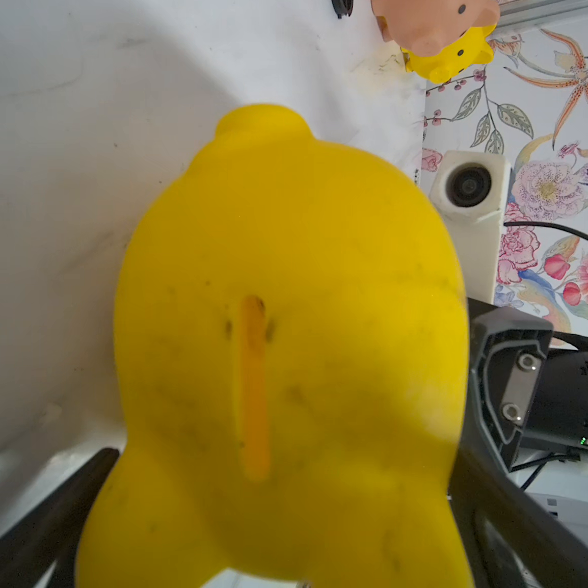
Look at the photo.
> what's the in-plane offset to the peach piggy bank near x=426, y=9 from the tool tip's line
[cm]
right by 12.4cm, up by 14.8cm
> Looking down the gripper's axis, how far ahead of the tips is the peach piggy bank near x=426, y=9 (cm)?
~31.0cm
